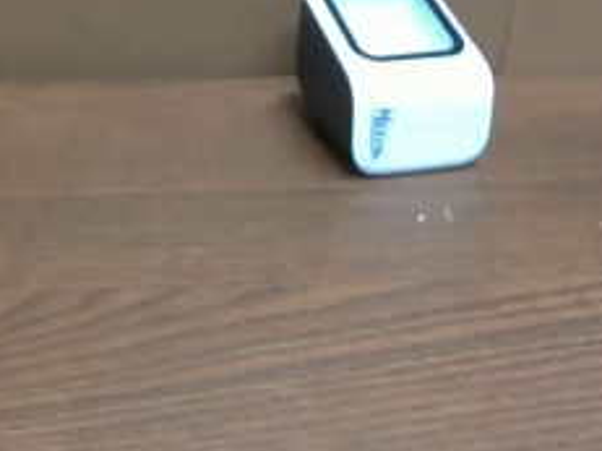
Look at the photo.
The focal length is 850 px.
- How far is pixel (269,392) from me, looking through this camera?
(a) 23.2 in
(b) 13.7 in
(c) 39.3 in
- b
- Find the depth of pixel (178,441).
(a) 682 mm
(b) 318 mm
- b
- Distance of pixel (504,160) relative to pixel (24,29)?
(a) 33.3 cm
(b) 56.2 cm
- a
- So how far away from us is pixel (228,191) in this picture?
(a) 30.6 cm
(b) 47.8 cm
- b
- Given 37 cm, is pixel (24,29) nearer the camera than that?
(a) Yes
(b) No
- b
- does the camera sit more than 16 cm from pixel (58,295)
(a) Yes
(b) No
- a
